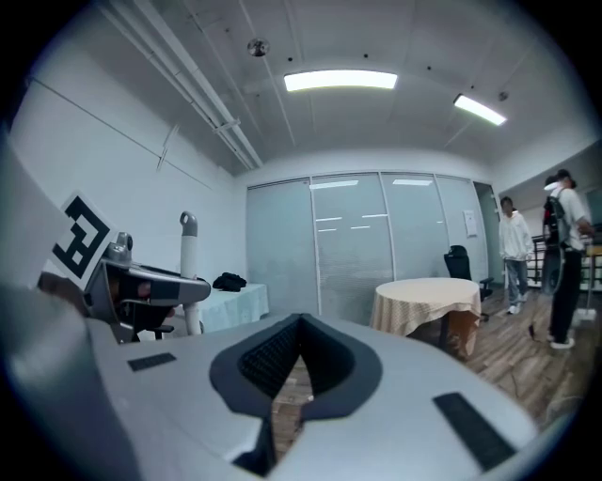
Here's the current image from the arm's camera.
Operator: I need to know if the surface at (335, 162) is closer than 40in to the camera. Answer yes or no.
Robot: no
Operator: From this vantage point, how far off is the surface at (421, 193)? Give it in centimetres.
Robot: 183.1cm
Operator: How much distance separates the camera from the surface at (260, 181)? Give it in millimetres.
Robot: 2214mm
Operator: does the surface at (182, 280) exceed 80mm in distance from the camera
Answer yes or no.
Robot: yes
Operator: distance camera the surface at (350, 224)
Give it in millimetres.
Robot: 1953mm
